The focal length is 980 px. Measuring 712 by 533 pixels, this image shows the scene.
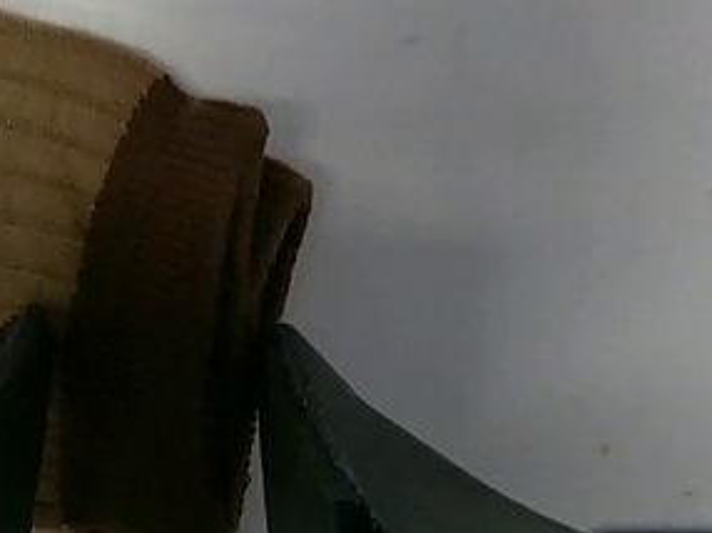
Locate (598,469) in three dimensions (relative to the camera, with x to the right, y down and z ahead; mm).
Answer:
(38, 32, 166)

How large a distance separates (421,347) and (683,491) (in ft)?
0.16

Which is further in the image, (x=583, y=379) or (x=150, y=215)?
(x=583, y=379)

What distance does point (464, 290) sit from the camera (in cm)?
15.8

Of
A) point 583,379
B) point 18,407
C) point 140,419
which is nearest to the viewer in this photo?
point 18,407

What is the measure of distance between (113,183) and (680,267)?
8.9cm

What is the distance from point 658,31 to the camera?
15.5cm

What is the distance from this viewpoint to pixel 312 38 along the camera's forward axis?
0.15m

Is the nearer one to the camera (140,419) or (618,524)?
(140,419)

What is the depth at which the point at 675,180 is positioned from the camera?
0.16 m

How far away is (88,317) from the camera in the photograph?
0.14m

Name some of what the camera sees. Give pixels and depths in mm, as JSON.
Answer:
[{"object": "dark cuff", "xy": [175, 270], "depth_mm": 137}]

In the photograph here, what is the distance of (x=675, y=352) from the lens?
0.539 feet

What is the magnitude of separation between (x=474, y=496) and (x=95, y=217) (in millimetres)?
75

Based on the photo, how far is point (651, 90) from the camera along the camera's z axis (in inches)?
6.17

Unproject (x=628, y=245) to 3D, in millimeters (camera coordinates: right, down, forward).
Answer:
(41, -4, 160)

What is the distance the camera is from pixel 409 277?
15.7 cm

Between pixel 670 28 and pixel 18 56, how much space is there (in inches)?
3.86
